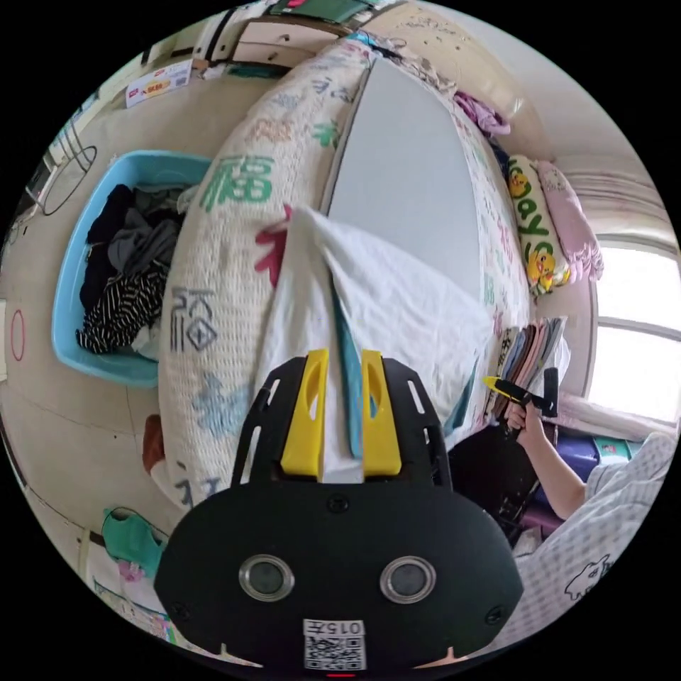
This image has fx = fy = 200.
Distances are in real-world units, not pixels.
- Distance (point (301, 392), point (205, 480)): 201 mm
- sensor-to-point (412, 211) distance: 271 mm
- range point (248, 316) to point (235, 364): 49 mm
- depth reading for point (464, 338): 362 mm
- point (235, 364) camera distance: 178 mm
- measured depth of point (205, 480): 160 mm
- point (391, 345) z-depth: 254 mm
